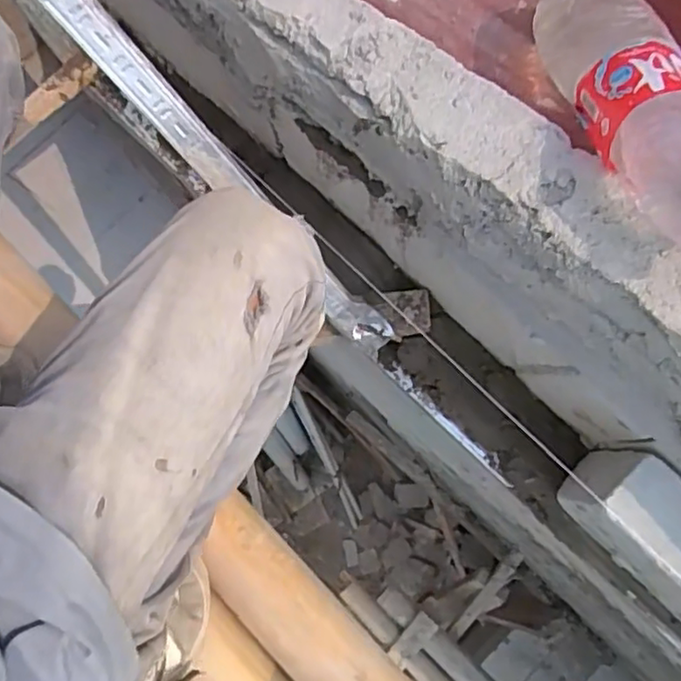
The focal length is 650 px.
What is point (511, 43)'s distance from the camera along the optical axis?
0.598m

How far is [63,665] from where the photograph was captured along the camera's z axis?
39.7 centimetres

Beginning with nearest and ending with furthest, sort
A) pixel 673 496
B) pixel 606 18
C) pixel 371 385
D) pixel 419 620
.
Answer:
pixel 606 18, pixel 673 496, pixel 419 620, pixel 371 385

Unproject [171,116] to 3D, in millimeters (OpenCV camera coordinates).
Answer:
(-150, -199, 570)

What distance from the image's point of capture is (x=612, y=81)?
1.477ft

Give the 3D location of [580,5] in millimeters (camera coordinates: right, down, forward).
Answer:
(200, -278, 515)

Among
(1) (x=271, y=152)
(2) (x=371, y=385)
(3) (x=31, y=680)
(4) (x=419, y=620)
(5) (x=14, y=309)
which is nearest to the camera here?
(3) (x=31, y=680)

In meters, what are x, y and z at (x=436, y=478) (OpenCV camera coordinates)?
(0.353, 0.502, 2.390)

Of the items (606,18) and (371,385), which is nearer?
(606,18)

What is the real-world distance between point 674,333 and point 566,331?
0.107 metres

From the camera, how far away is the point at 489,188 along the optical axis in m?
0.492

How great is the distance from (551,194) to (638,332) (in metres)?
0.121

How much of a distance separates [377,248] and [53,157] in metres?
0.864

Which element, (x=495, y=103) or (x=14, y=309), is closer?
(x=495, y=103)

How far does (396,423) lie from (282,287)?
1.934 meters

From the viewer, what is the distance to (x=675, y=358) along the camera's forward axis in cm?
45.0

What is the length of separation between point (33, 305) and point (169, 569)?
1.235ft

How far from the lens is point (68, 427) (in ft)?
1.330

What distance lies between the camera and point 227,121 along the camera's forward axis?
0.896 m

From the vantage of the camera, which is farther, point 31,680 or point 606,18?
point 606,18

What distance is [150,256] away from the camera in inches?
18.47

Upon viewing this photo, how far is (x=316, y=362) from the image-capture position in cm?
262.1
